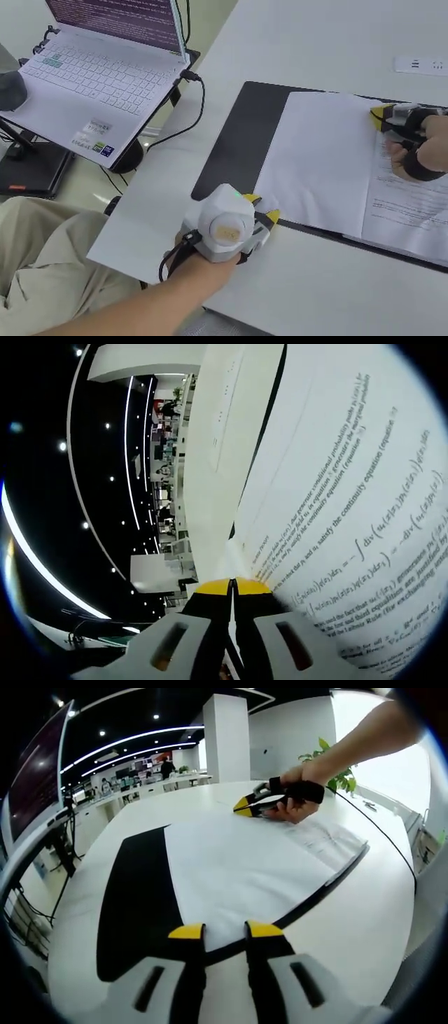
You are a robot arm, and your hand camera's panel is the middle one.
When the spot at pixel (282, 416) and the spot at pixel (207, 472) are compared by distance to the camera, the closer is the spot at pixel (282, 416).
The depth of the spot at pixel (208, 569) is 35.2 cm.
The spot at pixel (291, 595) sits 7.3 cm from the camera.
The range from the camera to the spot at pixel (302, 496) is 7.0 cm.
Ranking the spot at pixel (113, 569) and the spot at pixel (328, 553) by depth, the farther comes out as the spot at pixel (113, 569).
